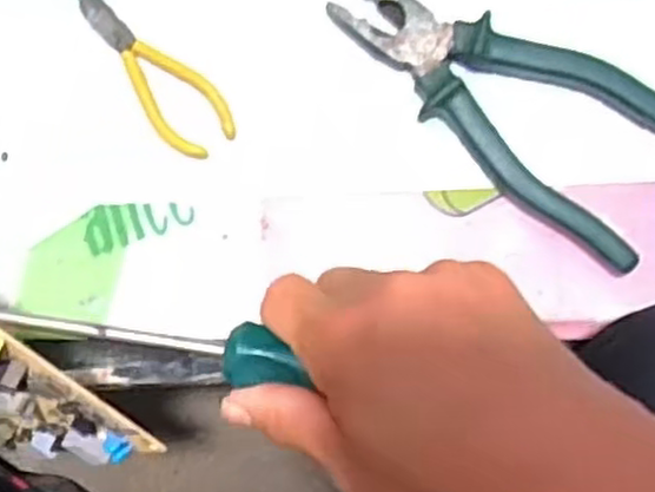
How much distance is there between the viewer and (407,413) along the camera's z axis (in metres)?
0.248

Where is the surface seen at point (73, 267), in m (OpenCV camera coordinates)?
(-0.132, 0.011, 0.442)

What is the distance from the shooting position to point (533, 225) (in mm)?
432

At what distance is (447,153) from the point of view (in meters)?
0.437

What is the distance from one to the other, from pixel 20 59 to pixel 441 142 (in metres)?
0.226

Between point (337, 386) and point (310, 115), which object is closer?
point (337, 386)

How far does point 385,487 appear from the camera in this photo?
0.258m

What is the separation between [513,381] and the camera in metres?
0.245

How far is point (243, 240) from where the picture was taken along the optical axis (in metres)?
0.438

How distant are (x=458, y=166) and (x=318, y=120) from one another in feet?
0.251

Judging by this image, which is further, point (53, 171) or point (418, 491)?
point (53, 171)

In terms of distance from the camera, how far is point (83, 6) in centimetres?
44.1

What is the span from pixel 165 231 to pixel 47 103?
0.303ft

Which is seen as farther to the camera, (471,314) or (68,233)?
(68,233)

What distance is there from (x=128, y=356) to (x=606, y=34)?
29.2cm

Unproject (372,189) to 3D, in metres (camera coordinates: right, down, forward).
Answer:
(0.023, -0.029, 0.436)

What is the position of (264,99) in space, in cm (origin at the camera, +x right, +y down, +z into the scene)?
(-3.3, -7.6, 44.5)

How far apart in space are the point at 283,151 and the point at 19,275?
0.498ft

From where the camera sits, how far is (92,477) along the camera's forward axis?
716mm

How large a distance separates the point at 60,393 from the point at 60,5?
0.214 meters

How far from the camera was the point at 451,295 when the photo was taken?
0.263m
